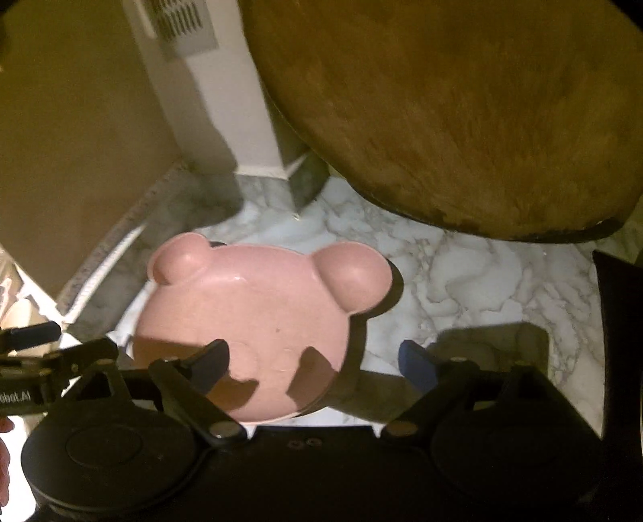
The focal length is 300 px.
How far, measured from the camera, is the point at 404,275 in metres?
0.267

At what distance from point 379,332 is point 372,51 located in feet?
0.721

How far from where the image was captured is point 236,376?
23.1 cm

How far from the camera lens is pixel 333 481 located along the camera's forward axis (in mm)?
43

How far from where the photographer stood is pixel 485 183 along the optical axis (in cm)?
22.5

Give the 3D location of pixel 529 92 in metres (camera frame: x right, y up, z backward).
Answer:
(0.152, 0.128, -0.141)

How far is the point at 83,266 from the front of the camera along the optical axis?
24.7 cm

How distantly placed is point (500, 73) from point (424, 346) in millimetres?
216

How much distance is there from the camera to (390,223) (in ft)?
1.019

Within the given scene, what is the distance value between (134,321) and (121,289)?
1.53 inches

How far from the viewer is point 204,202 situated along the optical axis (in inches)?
14.93

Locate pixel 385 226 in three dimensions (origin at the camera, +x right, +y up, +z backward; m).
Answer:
(0.074, 0.049, -0.310)

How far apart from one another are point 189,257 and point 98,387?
244mm

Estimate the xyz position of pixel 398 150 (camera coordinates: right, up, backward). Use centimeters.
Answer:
(7.1, 10.5, -23.7)

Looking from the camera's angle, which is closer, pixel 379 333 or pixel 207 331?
pixel 379 333

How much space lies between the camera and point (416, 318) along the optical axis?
238 mm

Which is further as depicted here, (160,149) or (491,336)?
(160,149)

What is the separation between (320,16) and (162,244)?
0.299m

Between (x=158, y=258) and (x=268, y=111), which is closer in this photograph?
(x=268, y=111)

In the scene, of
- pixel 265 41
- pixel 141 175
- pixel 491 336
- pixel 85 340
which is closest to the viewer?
pixel 265 41

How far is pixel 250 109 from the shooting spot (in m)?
0.255

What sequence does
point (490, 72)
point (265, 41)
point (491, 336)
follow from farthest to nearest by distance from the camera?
point (491, 336), point (265, 41), point (490, 72)

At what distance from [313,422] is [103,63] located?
1.285ft
